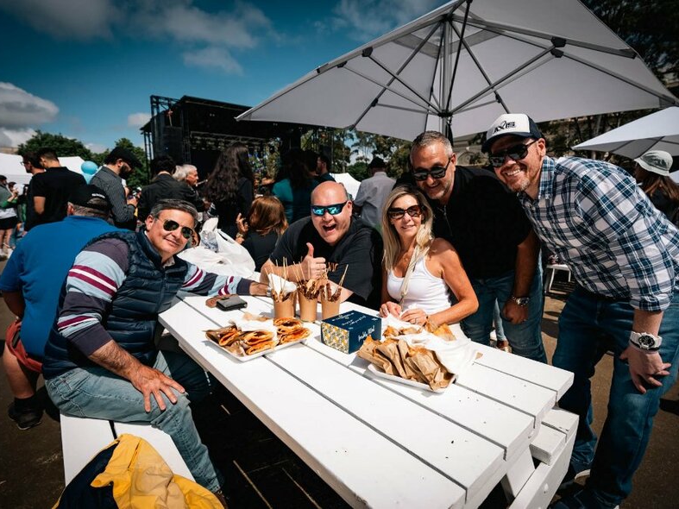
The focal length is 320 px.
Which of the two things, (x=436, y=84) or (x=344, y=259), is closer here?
(x=344, y=259)

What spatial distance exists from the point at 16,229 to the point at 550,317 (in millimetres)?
14608

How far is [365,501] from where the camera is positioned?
0.78m

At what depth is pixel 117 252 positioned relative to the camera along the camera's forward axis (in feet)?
5.80

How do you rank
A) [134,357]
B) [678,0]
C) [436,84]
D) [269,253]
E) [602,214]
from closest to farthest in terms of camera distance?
1. [602,214]
2. [134,357]
3. [269,253]
4. [436,84]
5. [678,0]

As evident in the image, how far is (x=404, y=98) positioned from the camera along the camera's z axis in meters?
4.72

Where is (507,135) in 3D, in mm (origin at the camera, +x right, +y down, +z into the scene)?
(912, -641, 1714)

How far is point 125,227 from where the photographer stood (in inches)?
190

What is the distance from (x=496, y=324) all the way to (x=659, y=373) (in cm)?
236

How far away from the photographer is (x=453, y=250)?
2160 millimetres

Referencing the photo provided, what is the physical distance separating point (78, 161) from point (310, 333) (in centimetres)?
2093

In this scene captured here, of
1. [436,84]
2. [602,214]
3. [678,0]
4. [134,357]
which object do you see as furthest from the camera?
[678,0]

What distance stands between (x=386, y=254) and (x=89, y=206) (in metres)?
2.17

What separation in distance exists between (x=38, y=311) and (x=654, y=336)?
344cm

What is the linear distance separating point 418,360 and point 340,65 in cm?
307

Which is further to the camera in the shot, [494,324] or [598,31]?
[494,324]

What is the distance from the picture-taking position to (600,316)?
69.2 inches

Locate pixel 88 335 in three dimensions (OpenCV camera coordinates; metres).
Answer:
(-1.27, 0.41, 1.62)

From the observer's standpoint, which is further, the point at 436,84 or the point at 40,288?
the point at 436,84

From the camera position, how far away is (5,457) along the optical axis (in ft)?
7.46

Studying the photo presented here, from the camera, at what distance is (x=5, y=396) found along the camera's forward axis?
3.01 m

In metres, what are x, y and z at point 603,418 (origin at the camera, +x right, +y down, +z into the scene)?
(2.19, 1.37, 2.62)

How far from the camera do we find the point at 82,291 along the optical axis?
1.64 m
